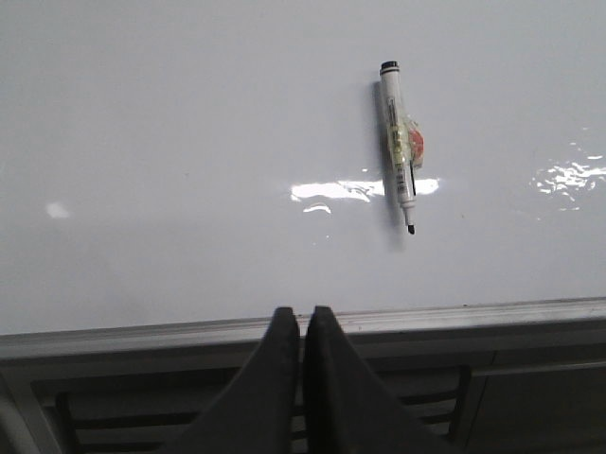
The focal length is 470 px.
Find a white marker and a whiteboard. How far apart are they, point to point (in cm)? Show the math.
White marker: pixel (401, 150), depth ≈ 35.8 cm
Whiteboard: pixel (192, 153), depth ≈ 36.9 cm
Difference across the image ≈ 16.2 cm
Depth difference = 36.9 - 35.8 = 1.1 cm
Straight-line distance = sqrt(difference across the image^2 + depth difference^2) = sqrt(16.2^2 + 1.1^2) = 16.2 cm
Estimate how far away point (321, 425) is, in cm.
8.0
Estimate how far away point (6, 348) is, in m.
0.35
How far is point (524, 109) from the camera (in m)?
0.39
